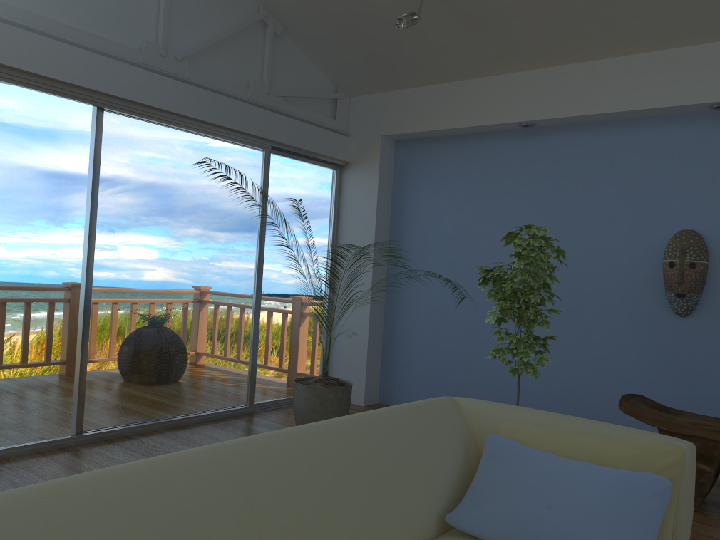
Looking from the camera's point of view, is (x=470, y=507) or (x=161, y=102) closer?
(x=470, y=507)

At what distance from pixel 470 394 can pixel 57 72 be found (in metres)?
3.44

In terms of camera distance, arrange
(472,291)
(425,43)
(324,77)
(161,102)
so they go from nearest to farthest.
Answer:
(161,102) → (425,43) → (472,291) → (324,77)

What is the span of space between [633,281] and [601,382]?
70cm

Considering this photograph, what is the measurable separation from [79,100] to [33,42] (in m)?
0.37

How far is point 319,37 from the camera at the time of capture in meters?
4.70

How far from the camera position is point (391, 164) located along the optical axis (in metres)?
5.25

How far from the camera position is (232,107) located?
4289 millimetres

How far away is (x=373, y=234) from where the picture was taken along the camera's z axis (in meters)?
5.13

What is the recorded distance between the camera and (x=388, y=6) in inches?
164

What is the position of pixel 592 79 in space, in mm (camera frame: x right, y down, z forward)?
(1508, -1235, 4090)

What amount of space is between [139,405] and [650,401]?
119 inches

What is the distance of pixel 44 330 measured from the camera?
3435mm

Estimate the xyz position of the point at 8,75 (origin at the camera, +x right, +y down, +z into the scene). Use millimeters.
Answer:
(-1777, -987, 3207)

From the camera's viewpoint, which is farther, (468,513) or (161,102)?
(161,102)

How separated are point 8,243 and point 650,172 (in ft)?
12.4

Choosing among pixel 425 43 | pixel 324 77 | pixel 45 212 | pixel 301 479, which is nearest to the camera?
pixel 301 479

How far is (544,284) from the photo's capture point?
11.2ft

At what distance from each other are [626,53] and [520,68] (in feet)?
2.28

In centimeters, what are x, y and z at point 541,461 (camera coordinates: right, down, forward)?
(53, 56, 186)

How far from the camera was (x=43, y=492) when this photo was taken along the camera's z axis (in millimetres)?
1146

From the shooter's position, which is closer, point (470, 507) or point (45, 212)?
point (470, 507)

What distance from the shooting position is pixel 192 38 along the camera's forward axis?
412 cm
